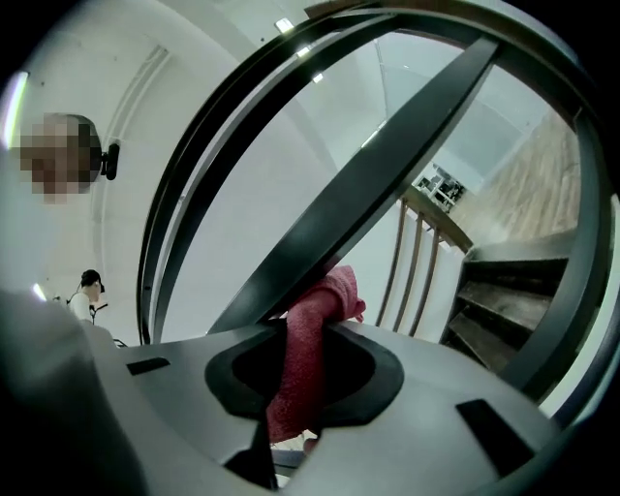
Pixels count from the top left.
please estimate depth for point column 414, row 232
Answer in m.
1.26 m
If I'm looking through this camera, how far away is point column 428, row 326? Answer in m.
1.07 m
How far is point column 436, row 297 from where the picture was taken? Answer in m.
1.08 m
Please tell me the depth of point column 418, row 251 as seen from the camera. Answer in m.
1.22 m
